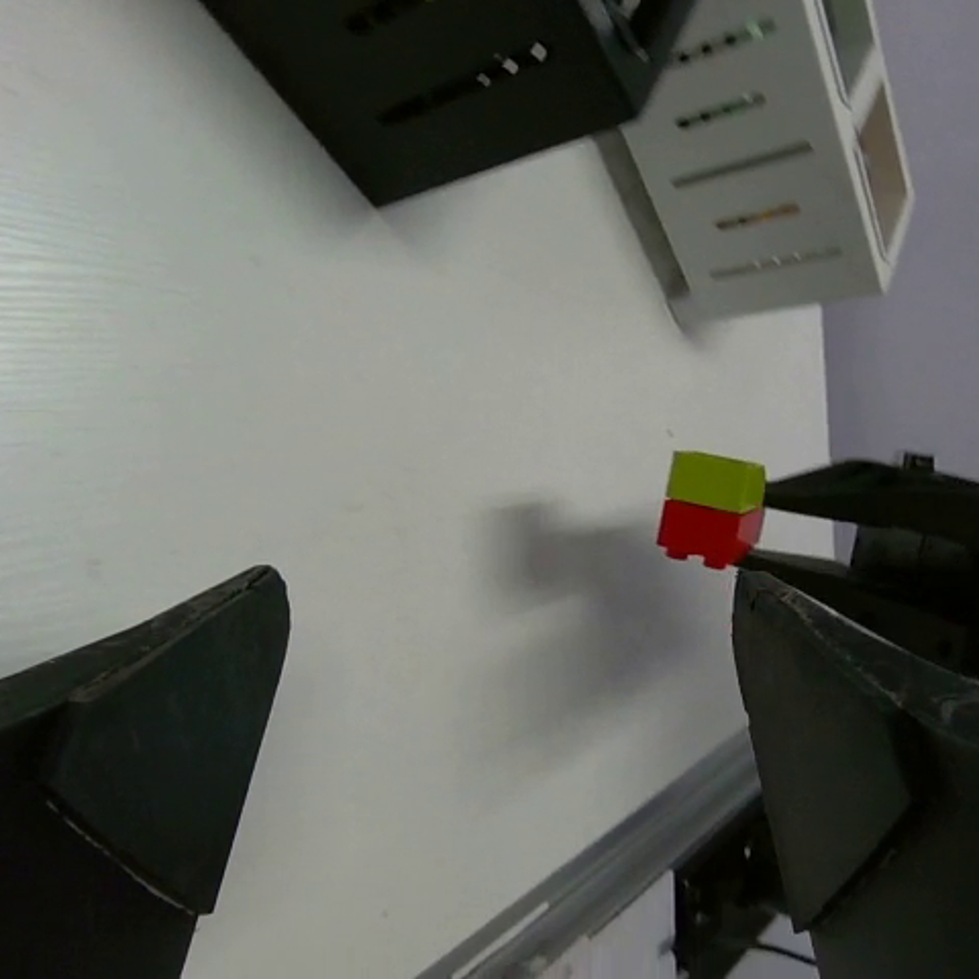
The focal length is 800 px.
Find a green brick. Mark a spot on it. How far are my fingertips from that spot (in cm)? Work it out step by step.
Where the fingertips would meet: at (506, 587), depth: about 14.9 cm
Green brick: at (706, 480), depth: about 32.2 cm
Forward = object depth - fingertip depth = 32.2 - 14.9 = 17.3 cm
Right of the fingertips: about 7.4 cm
Down from the fingertips: about -2.3 cm
Straight-line distance = sqrt(forward^2 + right^2 + down^2) = sqrt(17.3^2 + 7.4^2 + (-2.3)^2) = 19.0 cm
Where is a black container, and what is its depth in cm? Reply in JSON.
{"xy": [425, 92], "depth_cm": 27.2}
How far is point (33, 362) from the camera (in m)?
0.234
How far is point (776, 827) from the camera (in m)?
0.121
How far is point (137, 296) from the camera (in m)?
0.257
